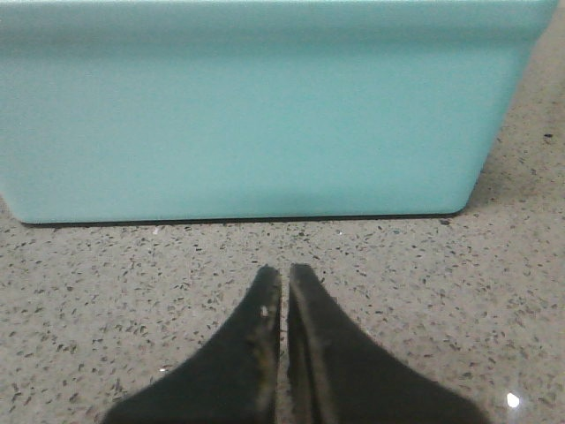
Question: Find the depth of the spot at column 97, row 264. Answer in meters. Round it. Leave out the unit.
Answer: 0.19

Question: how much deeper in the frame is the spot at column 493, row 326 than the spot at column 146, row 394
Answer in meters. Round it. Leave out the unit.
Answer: 0.11

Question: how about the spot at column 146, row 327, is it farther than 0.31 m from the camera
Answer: nope

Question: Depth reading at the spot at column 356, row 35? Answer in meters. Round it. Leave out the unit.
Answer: 0.16

